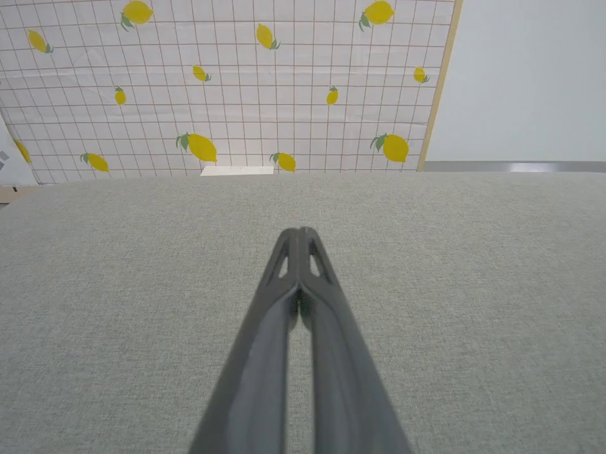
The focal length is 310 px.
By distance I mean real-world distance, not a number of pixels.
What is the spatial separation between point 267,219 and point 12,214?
34.6 centimetres

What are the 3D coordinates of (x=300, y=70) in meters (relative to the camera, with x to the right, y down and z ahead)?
(-0.006, -0.421, 0.815)

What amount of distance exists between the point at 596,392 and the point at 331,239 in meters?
0.222

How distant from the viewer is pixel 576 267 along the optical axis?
29.5 centimetres

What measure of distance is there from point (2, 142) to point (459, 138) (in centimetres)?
154.5

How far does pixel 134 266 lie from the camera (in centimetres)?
28.4

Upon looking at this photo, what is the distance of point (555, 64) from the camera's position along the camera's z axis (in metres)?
0.993

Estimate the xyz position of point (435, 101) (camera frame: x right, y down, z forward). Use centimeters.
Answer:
(37.8, -36.0, 88.1)

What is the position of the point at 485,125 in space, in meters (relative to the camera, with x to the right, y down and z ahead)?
(0.650, -0.365, 1.108)

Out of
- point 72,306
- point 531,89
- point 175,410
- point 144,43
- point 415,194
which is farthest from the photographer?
point 531,89

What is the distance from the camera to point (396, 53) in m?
0.803

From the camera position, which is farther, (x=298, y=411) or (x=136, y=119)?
(x=136, y=119)

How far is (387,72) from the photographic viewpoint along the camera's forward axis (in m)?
0.828

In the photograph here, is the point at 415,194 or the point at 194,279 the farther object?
the point at 415,194

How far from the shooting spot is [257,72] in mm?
811

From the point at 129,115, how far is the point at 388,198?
2.718 feet

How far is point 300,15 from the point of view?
2.423 feet

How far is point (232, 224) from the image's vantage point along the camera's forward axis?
339 mm

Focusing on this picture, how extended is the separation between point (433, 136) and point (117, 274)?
1.124m

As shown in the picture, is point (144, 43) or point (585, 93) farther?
point (585, 93)

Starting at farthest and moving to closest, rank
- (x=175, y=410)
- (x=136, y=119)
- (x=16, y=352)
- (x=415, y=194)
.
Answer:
(x=136, y=119) → (x=415, y=194) → (x=16, y=352) → (x=175, y=410)

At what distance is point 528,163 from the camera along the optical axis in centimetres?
121.1

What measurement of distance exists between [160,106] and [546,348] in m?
0.962
